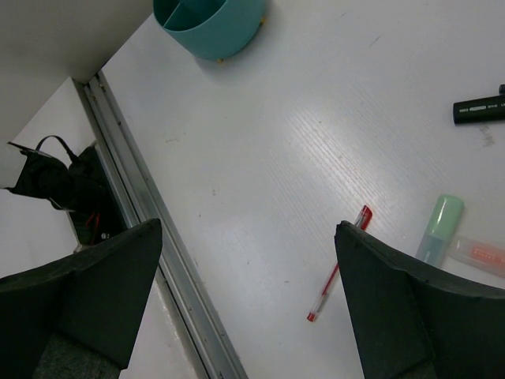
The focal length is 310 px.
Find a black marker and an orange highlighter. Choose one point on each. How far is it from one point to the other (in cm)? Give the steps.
Black marker: at (479, 108), depth ~ 31.9 cm
Orange highlighter: at (477, 255), depth ~ 30.0 cm
Difference in the image plane ~ 15.0 cm
Depth difference = 31.9 - 30.0 = 1.9 cm
Straight-line distance = sqrt(difference in the image plane**2 + depth difference**2) = sqrt(15.0**2 + 1.9**2) = 15.1 cm
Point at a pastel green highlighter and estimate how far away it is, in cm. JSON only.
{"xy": [439, 228], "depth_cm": 31.3}
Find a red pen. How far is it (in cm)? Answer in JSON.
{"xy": [324, 293], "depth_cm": 36.0}
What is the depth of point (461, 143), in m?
0.332
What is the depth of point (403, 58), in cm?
37.4
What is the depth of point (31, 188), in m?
0.426
